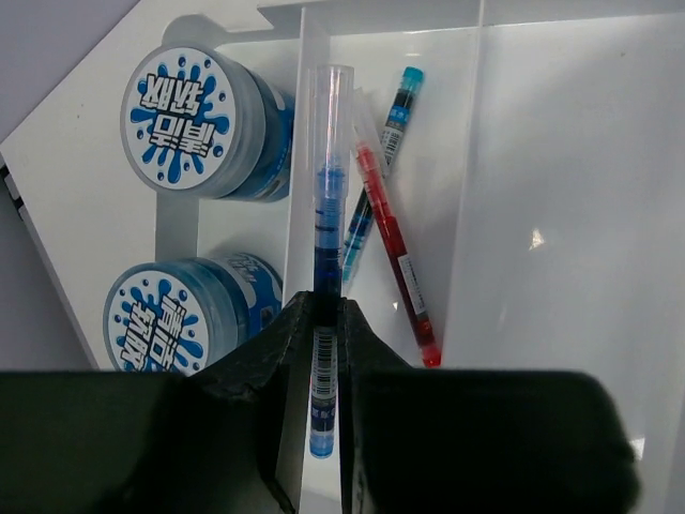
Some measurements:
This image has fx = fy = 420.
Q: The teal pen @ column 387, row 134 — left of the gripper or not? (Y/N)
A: N
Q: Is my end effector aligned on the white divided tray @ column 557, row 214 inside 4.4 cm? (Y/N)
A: N
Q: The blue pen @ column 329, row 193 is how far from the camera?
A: It's about 13.3 cm away.
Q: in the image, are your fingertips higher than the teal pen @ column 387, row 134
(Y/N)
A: N.
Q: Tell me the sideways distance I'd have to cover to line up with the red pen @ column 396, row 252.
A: Just about 3.2 cm right.
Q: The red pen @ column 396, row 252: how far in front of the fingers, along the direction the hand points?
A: Approximately 5.4 cm.
